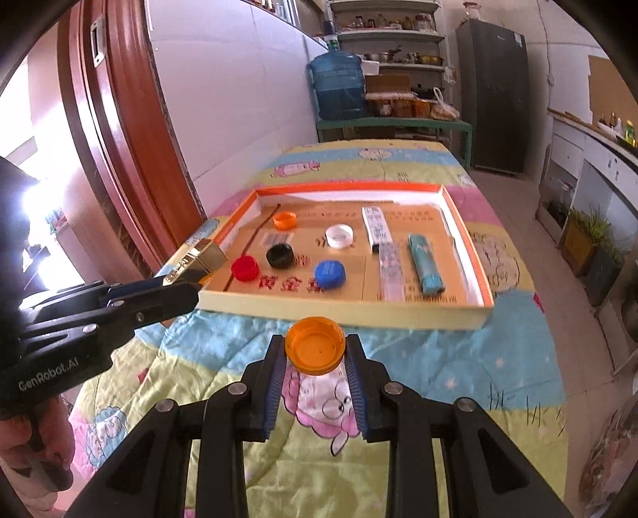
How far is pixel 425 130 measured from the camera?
167.5cm

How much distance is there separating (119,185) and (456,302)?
0.497 metres

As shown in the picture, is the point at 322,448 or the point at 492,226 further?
the point at 492,226

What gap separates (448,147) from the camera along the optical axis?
1806mm

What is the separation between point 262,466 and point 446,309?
177 mm

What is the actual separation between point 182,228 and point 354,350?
1.267 ft

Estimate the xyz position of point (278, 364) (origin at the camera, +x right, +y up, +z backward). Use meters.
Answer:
(-0.016, -0.037, -0.098)

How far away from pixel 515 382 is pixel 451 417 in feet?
0.462

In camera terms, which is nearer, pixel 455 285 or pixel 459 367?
pixel 459 367

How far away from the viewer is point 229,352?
205 mm

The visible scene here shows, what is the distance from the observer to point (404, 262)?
0.811 feet

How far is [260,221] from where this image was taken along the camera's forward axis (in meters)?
0.352

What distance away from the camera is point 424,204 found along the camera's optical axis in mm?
327

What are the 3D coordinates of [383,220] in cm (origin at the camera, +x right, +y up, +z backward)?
(8.1, 6.9, -28.3)

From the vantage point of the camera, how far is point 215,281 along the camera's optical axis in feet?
0.895

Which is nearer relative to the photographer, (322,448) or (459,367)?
(322,448)

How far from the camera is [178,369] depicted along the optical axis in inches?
7.62

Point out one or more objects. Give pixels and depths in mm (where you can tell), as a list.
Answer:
- water jug (338, 86)
- orange cap (316, 351): 117 mm
- teal tube (426, 265): 224 mm
- soft cartoon-print quilt (439, 359): 169 mm
